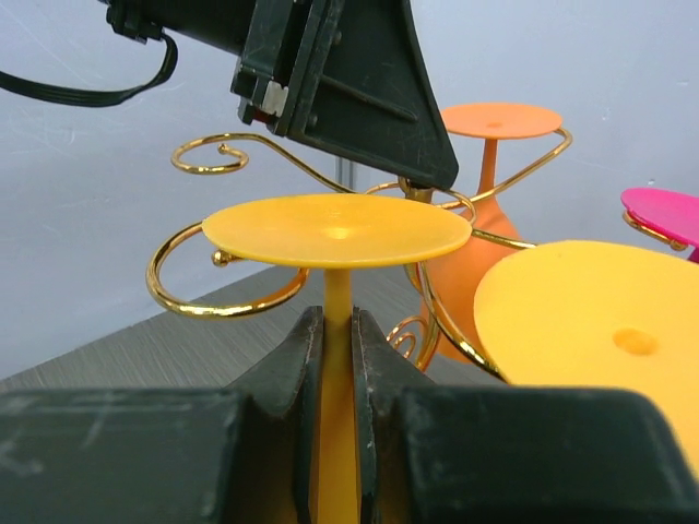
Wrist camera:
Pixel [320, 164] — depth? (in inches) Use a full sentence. Relative to the camera, pixel [320, 164] sits at a depth of 31.1 in.
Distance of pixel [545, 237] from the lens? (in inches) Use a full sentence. In this image, the depth of pixel [545, 237] is roughly 23.1 in.
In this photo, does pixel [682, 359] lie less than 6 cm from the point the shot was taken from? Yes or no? no
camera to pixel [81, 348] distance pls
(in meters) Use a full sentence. Pixel [81, 348] appears at a camera distance of 0.575 m.
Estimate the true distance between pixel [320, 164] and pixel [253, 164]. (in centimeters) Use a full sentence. A string stretched from pixel [320, 164] to pixel [253, 164] would measure 14.0 cm.
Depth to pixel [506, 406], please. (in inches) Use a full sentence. Pixel [506, 406] sits 1.3 in from the camera.
